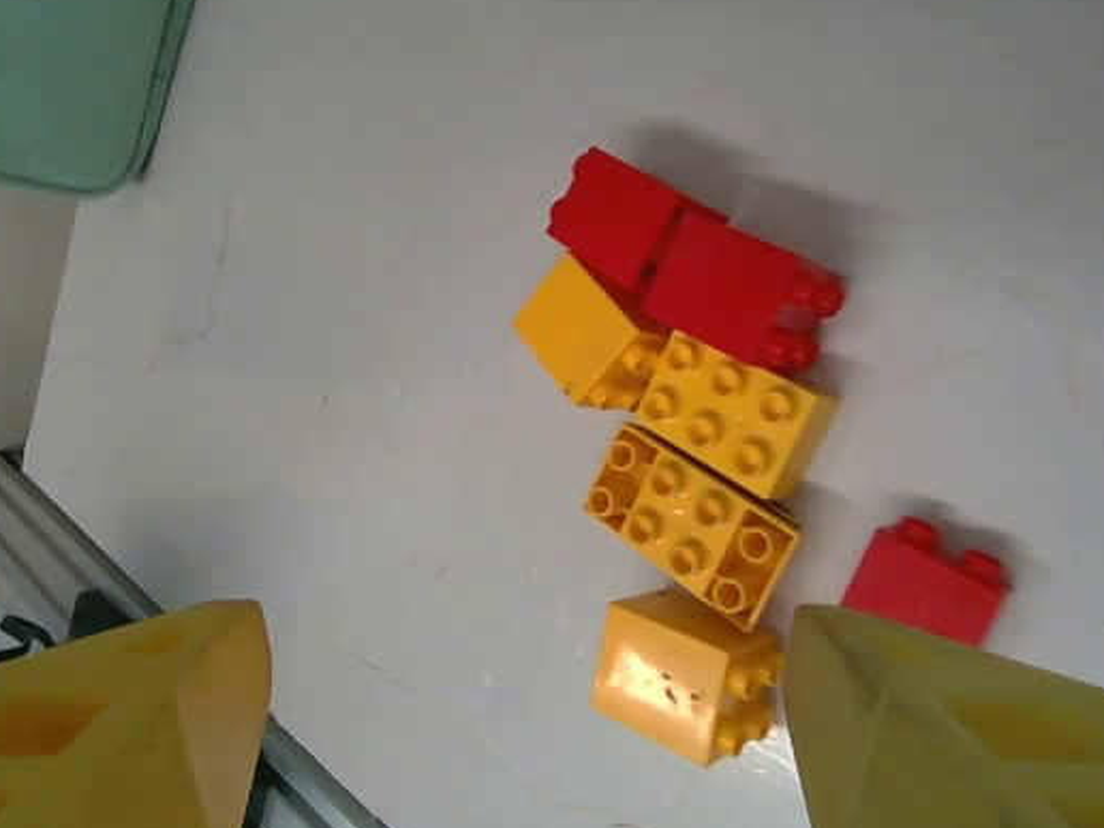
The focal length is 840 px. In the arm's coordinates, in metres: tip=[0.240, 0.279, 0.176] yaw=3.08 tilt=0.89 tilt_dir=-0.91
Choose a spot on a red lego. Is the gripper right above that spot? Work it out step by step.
Red lego: at (912, 585)
Going straight down, the gripper lands at: (901, 555)
Gap right in the picture ≈ 0.001 m
Gap up in the picture ≈ -0.007 m
Picture right, in the arm's axes = (cos(yaw), sin(yaw)) = (cos(3.08), sin(3.08)) = (-0.998, 0.062)
Picture up, in the arm's axes = (-sin(yaw), cos(yaw)) = (-0.062, -0.998)
Move = gap right * picture right + gap up * picture up = 0.001 * (-0.998, 0.062) + (-0.007) * (-0.062, -0.998) = (-0.001, 0.007) m
Goal = tip + move = (0.240, 0.279) + (-0.001, 0.007) = (0.239, 0.286) m
Length of the move = sqrt((-0.001)^2 + 0.007^2) = 0.007 m
Lined up (within 0.02 m)? 0.007 < 0.02, so yes
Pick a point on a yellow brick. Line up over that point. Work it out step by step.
Yellow brick: at (737, 418)
Going straight down, the gripper lands at: (901, 555)
Gap right in the picture ≈ -0.040 m
Gap up in the picture ≈ 0.036 m
Picture right, in the arm's axes = (cos(yaw), sin(yaw)) = (cos(3.08), sin(3.08)) = (-0.998, 0.062)
Picture up, in the arm's axes = (-sin(yaw), cos(yaw)) = (-0.062, -0.998)
Move = gap right * picture right + gap up * picture up = -0.040 * (-0.998, 0.062) + 0.036 * (-0.062, -0.998) = (0.038, -0.038) m
Goal = tip + move = (0.240, 0.279) + (0.038, -0.038) = (0.278, 0.241) m
Length of the move = sqrt(0.038^2 + (-0.038)^2) = 0.054 m
Lined up before the move (within 0.02 m)? 0.054 >= 0.02, so no
